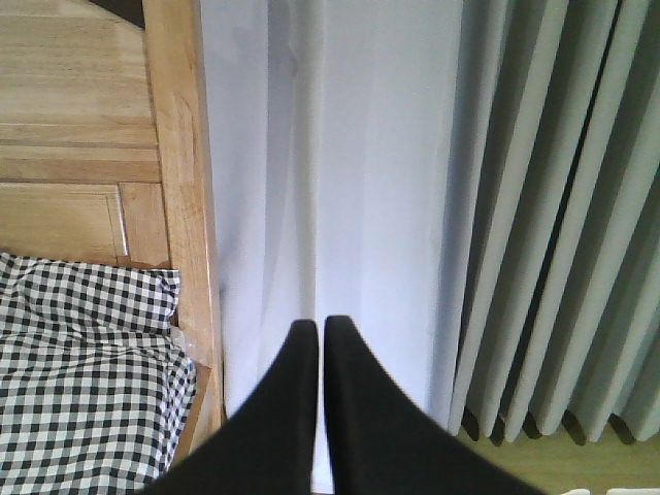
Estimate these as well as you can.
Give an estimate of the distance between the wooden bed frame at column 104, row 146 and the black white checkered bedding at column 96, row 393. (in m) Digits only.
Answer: 0.338
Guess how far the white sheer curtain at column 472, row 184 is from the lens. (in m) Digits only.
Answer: 0.951
